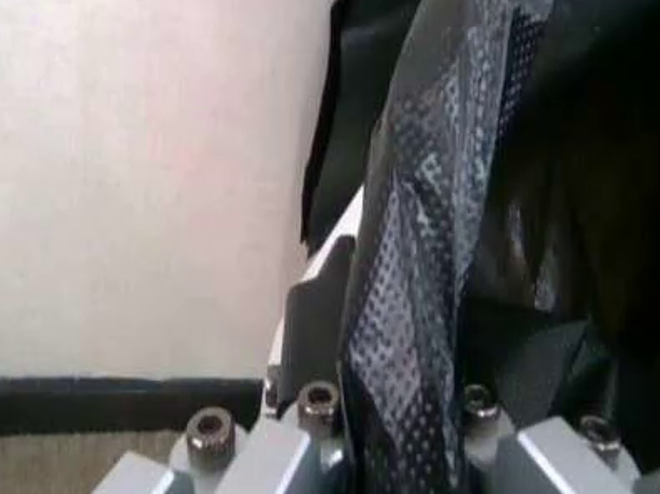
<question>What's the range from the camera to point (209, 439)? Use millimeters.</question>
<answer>89</answer>
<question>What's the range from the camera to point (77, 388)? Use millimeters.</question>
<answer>426</answer>
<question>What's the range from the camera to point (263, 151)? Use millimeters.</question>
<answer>351</answer>
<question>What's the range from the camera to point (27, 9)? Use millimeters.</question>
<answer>281</answer>
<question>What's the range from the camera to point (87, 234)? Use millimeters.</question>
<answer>357</answer>
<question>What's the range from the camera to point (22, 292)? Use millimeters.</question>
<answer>371</answer>
